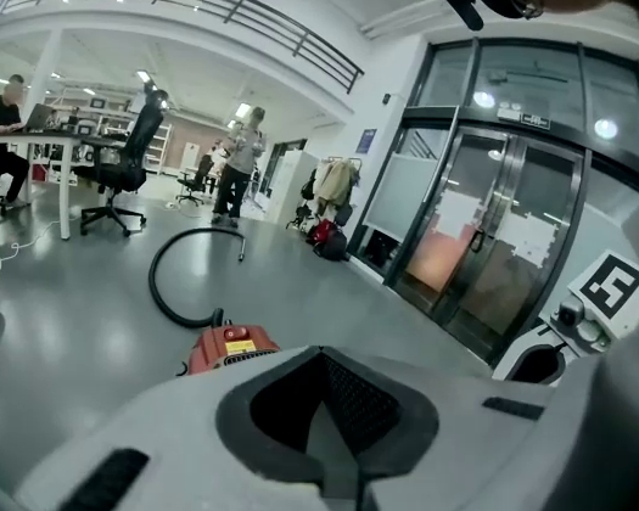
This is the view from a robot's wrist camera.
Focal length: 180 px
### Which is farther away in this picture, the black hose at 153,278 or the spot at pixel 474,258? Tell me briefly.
Probably the spot at pixel 474,258.

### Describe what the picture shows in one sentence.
A wide-angle view of a bright, open workspace with a grey floor, showing a red machine with a black hose, desks and office chairs, a couple of people, a clothes rack and glass double doors, with part of a gripper in the foreground.

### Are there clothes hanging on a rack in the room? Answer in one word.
Yes

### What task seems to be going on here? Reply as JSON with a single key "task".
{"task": "vacuuming the floor"}

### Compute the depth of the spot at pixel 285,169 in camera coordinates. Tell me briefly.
Looks like 12.9 ft.

